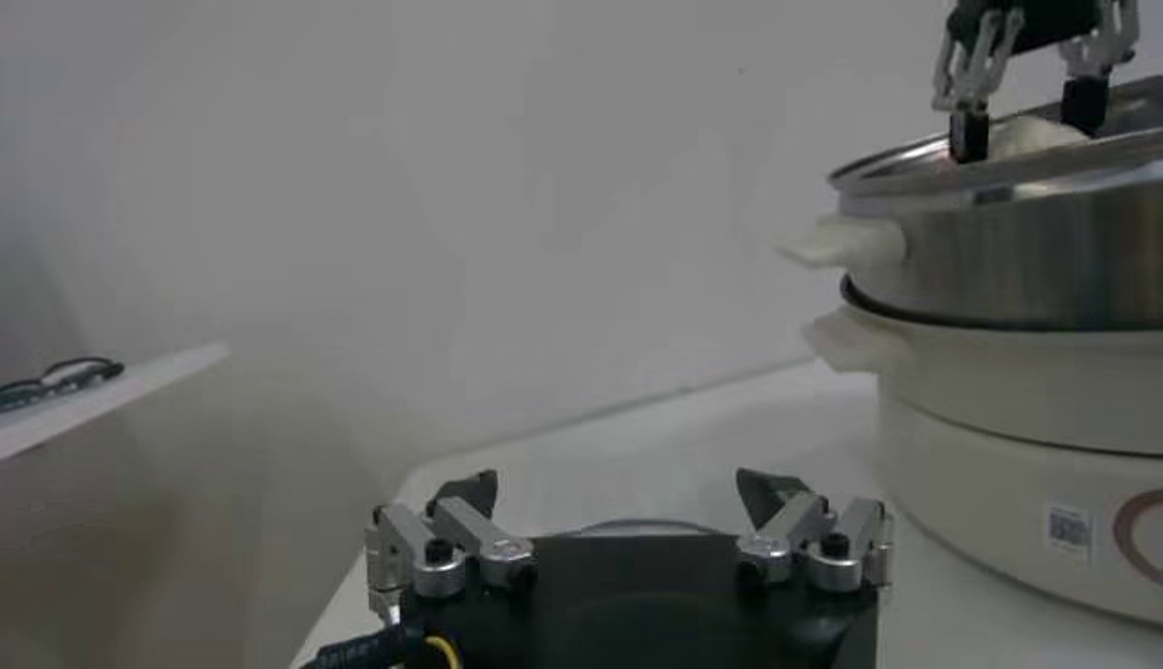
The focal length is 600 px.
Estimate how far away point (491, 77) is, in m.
0.61
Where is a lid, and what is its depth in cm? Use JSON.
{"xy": [905, 180], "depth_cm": 27.3}
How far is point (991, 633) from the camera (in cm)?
28.6
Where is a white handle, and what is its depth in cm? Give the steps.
Position in the image: (849, 242)
Edge pixels: (802, 239), (906, 244)
Apparent span = √((906 − 802)² + (244 − 239)²) = 104 px
Physical span ≈ 5.2 cm
Depth = focal length × physical span ÷ apparent span = 600 × 5.2 ÷ 104 = 30.0 cm
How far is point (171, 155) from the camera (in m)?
0.63
